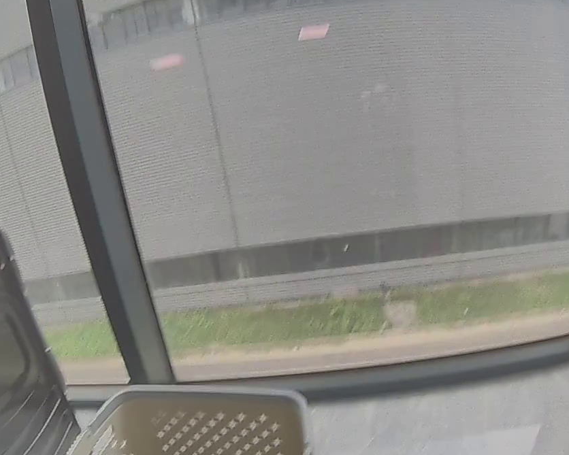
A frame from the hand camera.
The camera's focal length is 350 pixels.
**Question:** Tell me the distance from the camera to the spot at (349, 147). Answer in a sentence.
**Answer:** The spot at (349, 147) has a depth from the camera of 35.5 inches.

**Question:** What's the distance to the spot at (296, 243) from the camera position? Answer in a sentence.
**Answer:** The range from the camera to the spot at (296, 243) is 37.5 inches.

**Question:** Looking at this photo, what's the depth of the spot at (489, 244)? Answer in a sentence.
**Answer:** The depth of the spot at (489, 244) is 38.6 inches.

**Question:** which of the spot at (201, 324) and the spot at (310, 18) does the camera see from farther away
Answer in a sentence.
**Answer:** Of the spot at (201, 324) and the spot at (310, 18), the camera is farther from the spot at (201, 324).

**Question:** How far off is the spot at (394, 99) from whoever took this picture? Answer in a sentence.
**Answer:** The distance from the camera to the spot at (394, 99) comes out to 34.6 inches.

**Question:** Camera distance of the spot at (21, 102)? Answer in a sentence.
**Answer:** Measured from the camera, the spot at (21, 102) is 32.3 inches away.

